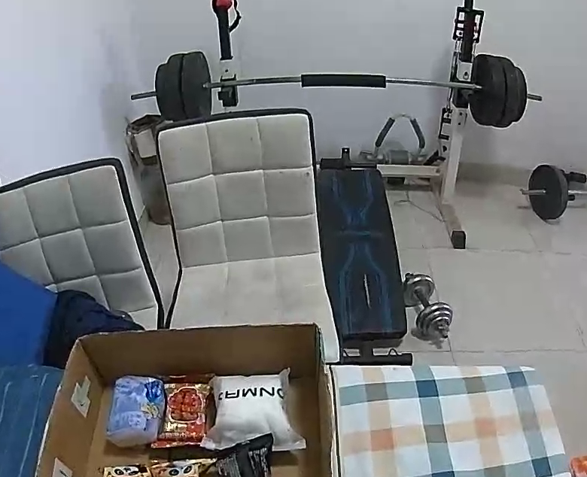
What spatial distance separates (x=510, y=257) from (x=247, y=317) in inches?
53.49

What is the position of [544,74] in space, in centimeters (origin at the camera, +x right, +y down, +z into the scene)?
(124.1, -90.5, 201.3)

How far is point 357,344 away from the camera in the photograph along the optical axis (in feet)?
4.96

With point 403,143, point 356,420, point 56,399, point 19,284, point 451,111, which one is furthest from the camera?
point 403,143

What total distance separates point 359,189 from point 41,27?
1398 mm

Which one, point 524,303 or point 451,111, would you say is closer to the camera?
point 524,303

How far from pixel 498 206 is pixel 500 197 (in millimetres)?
94

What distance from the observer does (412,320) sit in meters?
1.62

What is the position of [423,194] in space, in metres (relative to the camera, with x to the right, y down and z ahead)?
(0.665, -0.247, 2.343)

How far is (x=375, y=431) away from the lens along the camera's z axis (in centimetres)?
55.8

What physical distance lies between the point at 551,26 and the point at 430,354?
1.72 meters

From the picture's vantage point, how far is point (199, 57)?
1.78m

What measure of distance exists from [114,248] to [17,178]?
41.2 centimetres

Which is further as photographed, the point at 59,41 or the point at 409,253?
the point at 409,253

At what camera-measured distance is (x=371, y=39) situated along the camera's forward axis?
6.517 feet

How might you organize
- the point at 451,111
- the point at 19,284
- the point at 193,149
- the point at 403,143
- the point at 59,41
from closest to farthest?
1. the point at 19,284
2. the point at 193,149
3. the point at 59,41
4. the point at 451,111
5. the point at 403,143

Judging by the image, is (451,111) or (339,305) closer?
(339,305)

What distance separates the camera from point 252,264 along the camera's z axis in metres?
1.30

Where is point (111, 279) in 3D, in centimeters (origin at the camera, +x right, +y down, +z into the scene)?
(-47.1, 9.1, 113.6)

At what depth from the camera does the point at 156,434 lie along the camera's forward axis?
1.744ft

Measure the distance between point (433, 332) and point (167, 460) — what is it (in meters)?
1.20

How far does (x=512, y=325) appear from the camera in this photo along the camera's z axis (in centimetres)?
161.5

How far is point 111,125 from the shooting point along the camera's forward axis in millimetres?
1851
